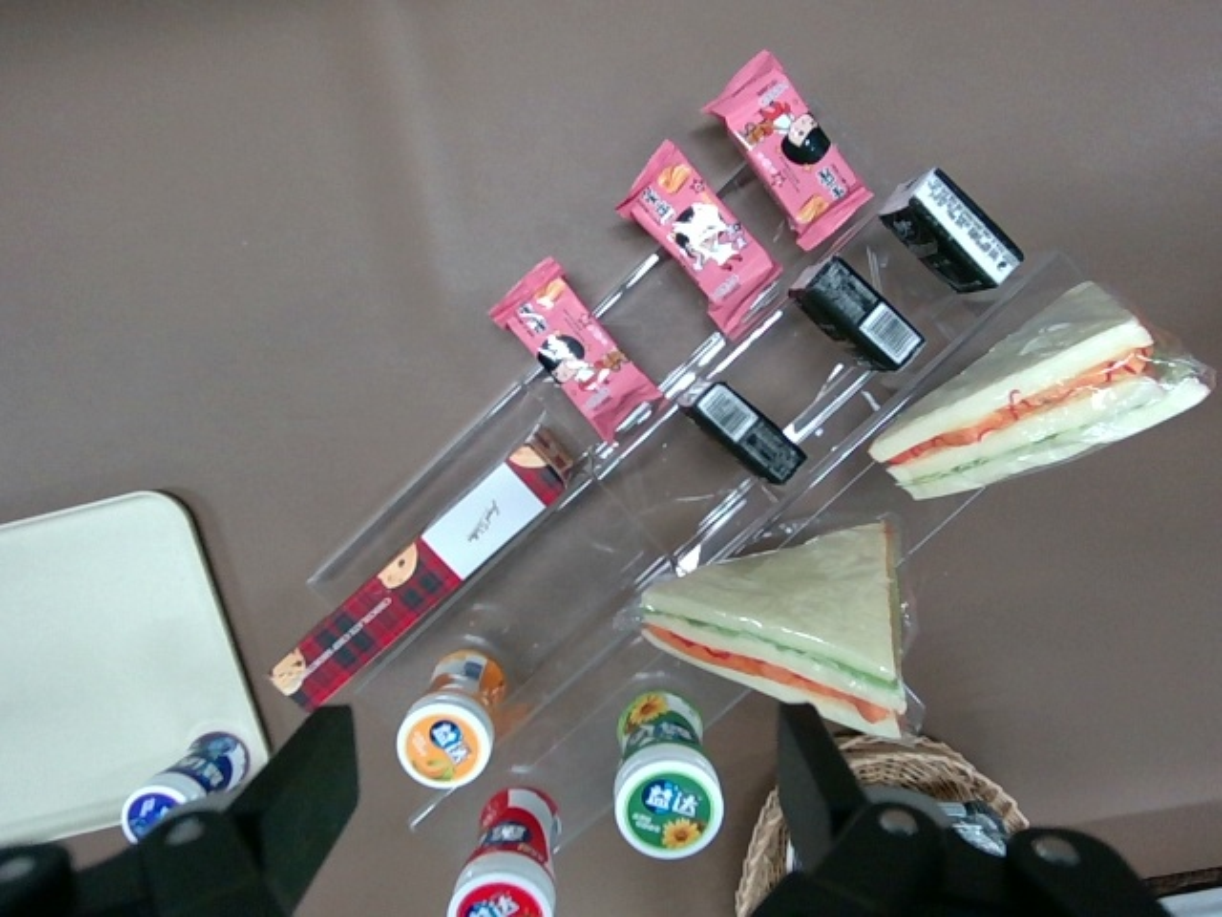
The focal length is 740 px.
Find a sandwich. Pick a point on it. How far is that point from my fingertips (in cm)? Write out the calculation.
Where the fingertips would meet: at (573, 712), depth: about 15.5 cm
Sandwich: at (1079, 381), depth: about 33.3 cm
Forward = object depth - fingertip depth = 33.3 - 15.5 = 17.8 cm
Right of the fingertips: about 22.0 cm
Down from the fingertips: about -8.9 cm
Total distance = sqrt(forward^2 + right^2 + down^2) = sqrt(17.8^2 + 22.0^2 + (-8.9)^2) = 29.7 cm
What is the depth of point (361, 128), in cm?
54.4
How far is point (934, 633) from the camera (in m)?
0.596
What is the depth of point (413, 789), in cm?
61.5
